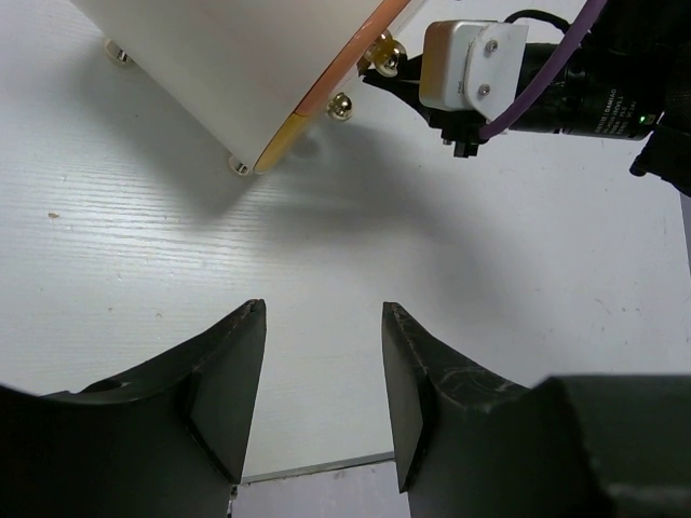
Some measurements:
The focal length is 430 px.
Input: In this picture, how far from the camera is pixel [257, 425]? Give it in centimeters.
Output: 35.3cm.
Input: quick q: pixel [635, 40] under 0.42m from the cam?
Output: Yes.
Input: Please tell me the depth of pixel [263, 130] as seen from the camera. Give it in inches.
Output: 8.6in.
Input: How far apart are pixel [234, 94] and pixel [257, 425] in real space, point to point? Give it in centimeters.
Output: 26.2cm.
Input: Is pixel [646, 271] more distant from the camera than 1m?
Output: No.
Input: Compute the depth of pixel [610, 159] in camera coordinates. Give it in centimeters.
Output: 60.3cm.
